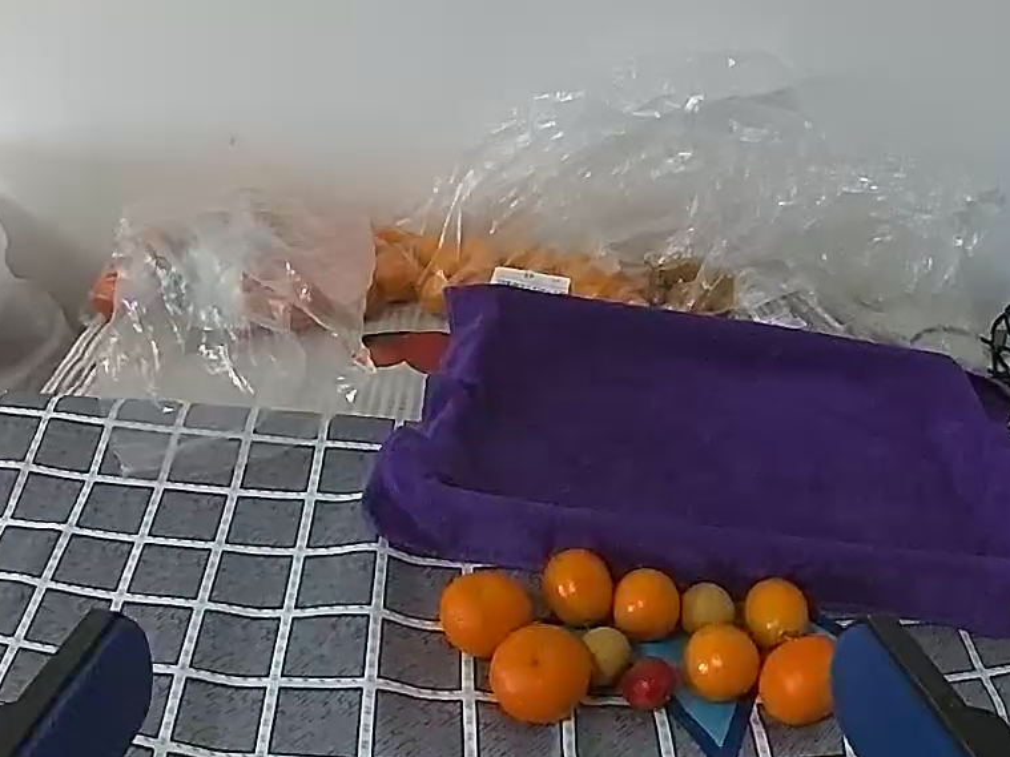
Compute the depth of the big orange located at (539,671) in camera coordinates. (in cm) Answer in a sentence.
Measured from the camera, the big orange located at (539,671) is 31.2 cm away.
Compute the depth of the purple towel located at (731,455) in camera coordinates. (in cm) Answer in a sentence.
Measured from the camera, the purple towel located at (731,455) is 46.6 cm away.
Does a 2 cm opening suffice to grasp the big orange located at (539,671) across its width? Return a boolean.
False
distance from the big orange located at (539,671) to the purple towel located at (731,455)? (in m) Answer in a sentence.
The actual distance between the big orange located at (539,671) and the purple towel located at (731,455) is close to 0.209 m.
